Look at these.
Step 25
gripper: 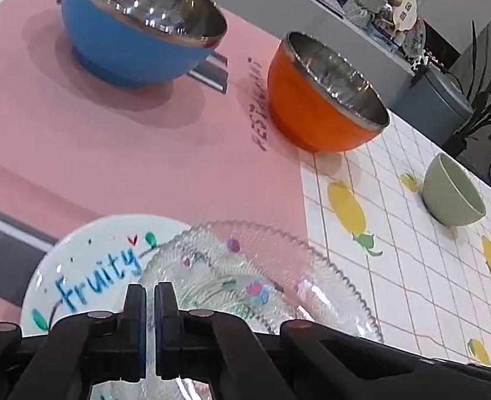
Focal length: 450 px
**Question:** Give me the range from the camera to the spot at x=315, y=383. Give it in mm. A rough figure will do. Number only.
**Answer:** 85

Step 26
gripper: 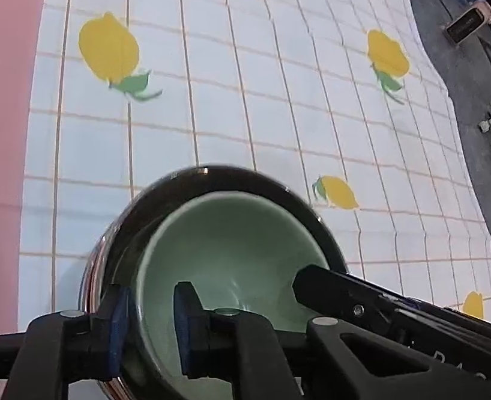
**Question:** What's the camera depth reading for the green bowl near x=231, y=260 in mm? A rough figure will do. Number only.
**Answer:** 208

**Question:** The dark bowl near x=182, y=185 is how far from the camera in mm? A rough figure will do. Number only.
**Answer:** 193

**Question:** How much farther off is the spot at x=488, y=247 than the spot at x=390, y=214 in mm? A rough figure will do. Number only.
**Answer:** 103

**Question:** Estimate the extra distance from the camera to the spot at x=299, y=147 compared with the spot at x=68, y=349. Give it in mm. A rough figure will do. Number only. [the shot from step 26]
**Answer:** 305

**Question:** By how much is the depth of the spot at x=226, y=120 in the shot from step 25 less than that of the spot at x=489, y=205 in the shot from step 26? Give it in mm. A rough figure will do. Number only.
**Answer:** 1084

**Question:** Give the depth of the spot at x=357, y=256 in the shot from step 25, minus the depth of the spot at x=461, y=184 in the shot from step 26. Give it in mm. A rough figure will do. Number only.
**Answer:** -162

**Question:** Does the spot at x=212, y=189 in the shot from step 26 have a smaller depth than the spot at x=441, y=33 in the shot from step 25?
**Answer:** Yes.

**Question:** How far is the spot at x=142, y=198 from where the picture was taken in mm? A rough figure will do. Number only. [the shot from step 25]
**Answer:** 274

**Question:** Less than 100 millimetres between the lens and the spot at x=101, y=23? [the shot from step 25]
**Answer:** No.

